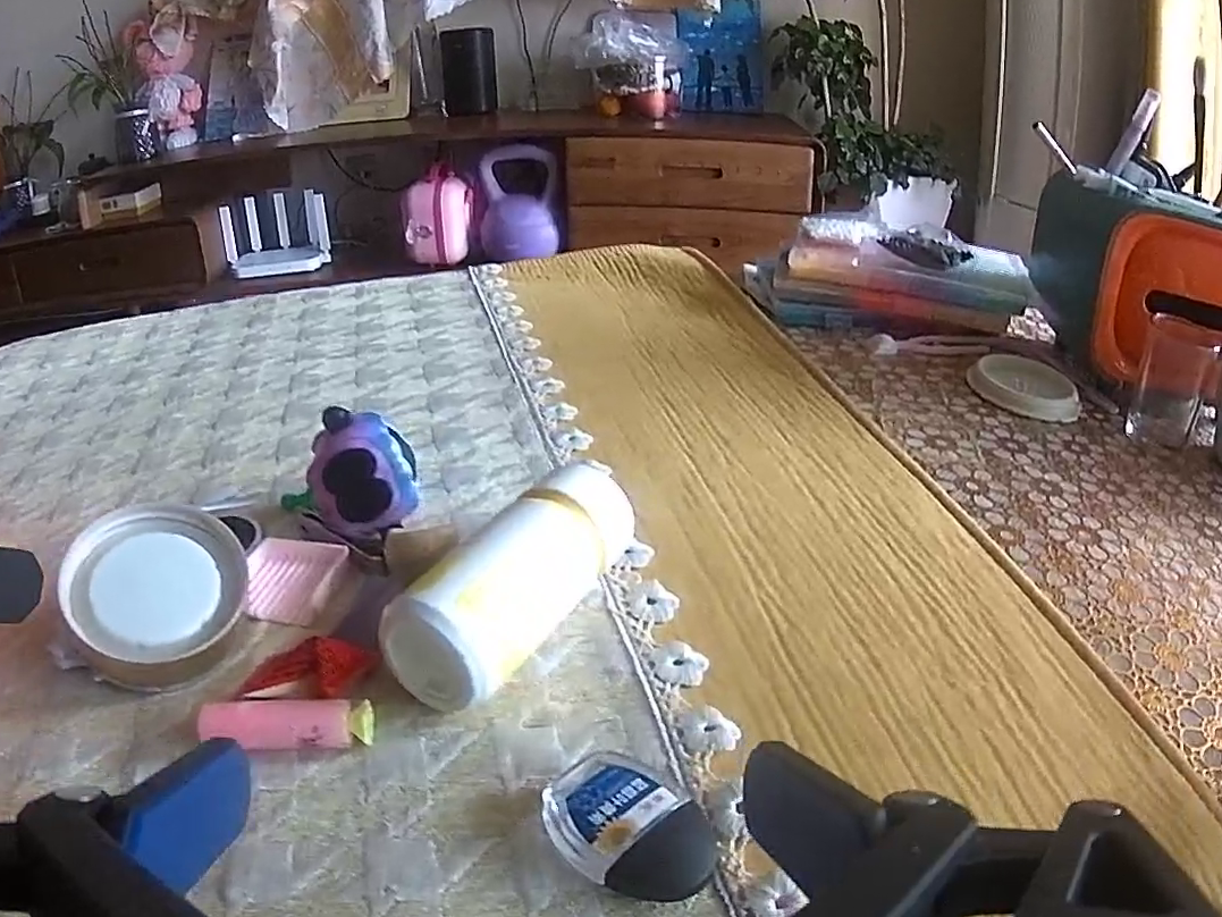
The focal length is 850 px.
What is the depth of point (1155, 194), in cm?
39.0
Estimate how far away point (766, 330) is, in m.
0.55
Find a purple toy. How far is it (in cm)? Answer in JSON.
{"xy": [363, 471], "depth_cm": 34.2}
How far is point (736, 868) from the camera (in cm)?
22.1
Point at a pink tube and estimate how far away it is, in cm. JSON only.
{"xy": [326, 717], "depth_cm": 26.5}
